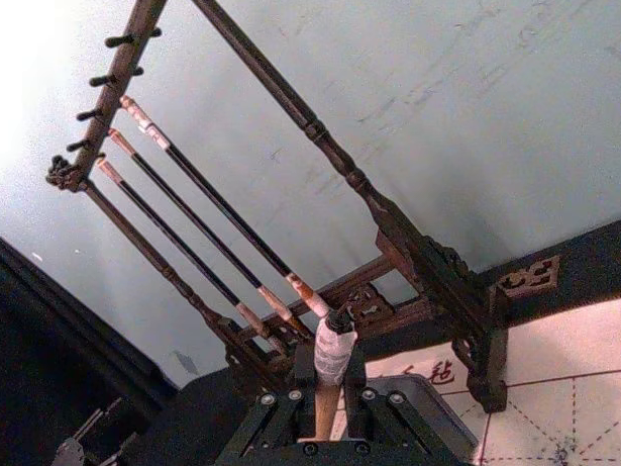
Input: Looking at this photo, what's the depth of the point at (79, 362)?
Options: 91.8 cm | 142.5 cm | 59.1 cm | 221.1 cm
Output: 91.8 cm
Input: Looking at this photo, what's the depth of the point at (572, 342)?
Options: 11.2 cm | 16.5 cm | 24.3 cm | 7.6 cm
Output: 24.3 cm
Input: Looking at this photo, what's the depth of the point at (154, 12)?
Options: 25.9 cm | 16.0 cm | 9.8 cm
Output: 25.9 cm
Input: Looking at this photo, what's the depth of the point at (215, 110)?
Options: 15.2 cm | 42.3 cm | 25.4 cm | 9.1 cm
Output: 42.3 cm
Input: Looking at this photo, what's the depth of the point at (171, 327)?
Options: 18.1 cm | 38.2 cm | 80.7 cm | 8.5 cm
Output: 80.7 cm
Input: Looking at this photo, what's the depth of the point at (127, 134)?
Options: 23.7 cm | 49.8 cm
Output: 49.8 cm
